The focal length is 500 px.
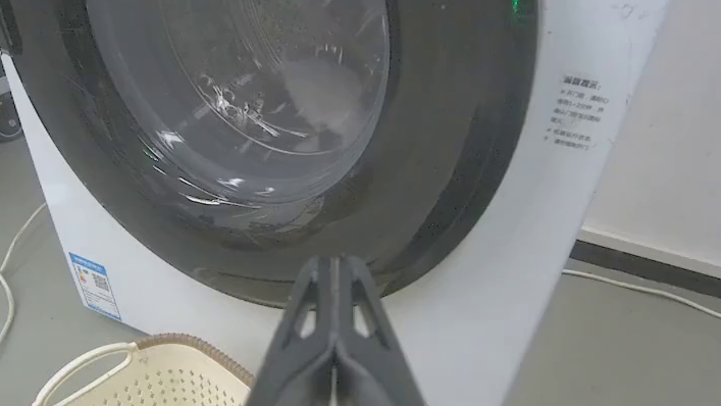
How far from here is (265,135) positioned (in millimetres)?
480

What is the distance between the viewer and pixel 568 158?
35.5 centimetres

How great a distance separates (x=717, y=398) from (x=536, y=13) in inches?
29.11

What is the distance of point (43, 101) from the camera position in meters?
0.493

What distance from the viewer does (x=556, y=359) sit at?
0.783m

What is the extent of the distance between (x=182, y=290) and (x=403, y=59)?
0.429 meters

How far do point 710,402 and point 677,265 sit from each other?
0.854 ft

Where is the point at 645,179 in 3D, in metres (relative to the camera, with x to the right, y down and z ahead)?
(0.480, -0.040, 0.884)

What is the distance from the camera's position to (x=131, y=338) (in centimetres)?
72.2

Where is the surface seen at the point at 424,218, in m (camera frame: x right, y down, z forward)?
(0.045, 0.011, 0.359)

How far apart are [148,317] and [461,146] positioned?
54.4 cm

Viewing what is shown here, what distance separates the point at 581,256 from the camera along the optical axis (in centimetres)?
98.1

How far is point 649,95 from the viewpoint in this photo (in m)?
0.826

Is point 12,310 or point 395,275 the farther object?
point 12,310

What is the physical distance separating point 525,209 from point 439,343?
0.567 feet

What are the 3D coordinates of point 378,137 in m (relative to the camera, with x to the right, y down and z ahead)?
(0.012, -0.047, 0.366)

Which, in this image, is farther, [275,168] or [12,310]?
[12,310]

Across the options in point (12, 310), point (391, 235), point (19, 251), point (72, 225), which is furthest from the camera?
point (19, 251)

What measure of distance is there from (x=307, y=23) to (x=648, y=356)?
2.435 feet

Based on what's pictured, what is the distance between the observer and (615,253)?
3.129ft

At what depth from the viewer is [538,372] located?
2.488ft

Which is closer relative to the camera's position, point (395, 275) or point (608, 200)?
point (395, 275)

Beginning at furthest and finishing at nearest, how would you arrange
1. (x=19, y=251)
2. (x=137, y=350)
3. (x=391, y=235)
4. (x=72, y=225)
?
(x=19, y=251) → (x=72, y=225) → (x=137, y=350) → (x=391, y=235)
